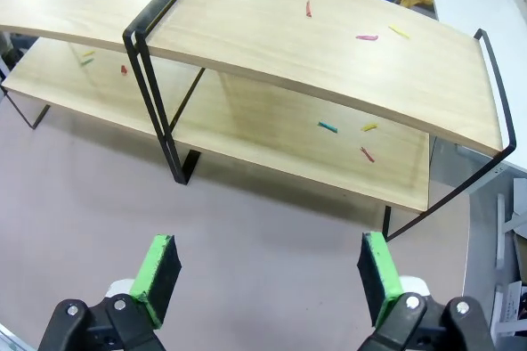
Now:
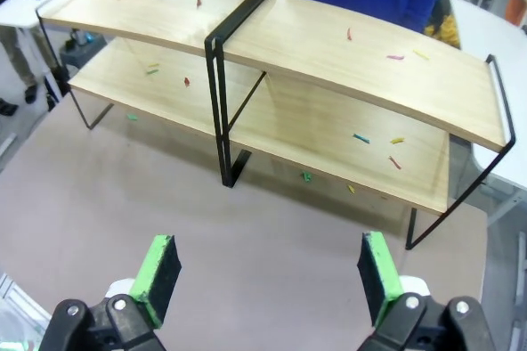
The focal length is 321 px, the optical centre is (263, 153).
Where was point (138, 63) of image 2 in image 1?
[72, 53]
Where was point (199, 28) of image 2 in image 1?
[122, 15]
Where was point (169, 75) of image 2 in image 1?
[105, 64]
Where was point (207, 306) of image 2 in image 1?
[171, 319]
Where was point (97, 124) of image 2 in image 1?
[40, 122]
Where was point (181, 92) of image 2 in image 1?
[118, 84]
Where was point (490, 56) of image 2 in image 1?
[480, 31]
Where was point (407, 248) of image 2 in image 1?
[385, 238]
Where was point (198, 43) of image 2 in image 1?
[118, 36]
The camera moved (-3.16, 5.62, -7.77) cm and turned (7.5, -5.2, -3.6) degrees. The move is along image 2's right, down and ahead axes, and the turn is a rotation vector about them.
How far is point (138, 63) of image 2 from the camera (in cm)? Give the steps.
Match in image 1: (72, 53)
Lens distortion: too large to triangulate
Estimated depth ≈ 66.0 cm
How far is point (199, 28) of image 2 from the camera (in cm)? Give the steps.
Match in image 1: (122, 15)
Lens distortion: too large to triangulate
Estimated depth ≈ 43.2 cm
